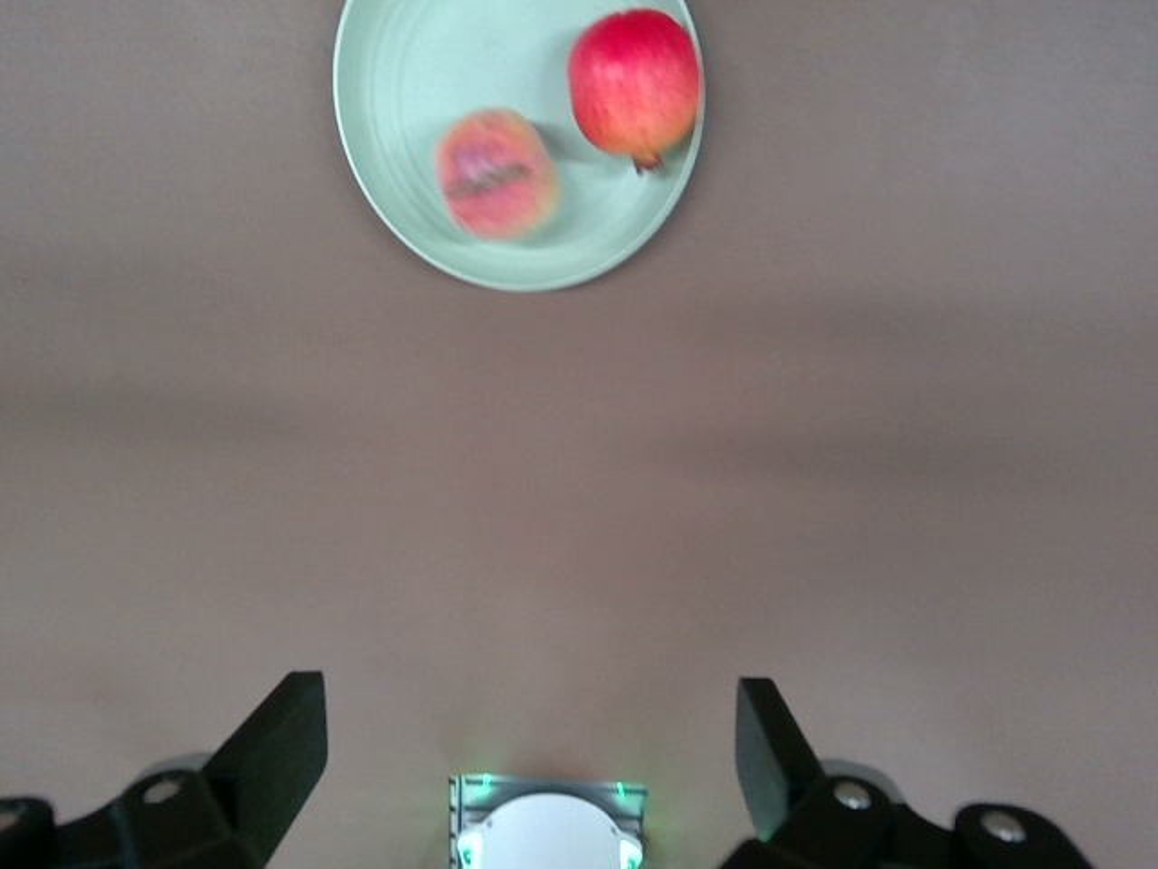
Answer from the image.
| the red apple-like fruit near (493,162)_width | 0.06 m |
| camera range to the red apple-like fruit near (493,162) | 0.40 m |
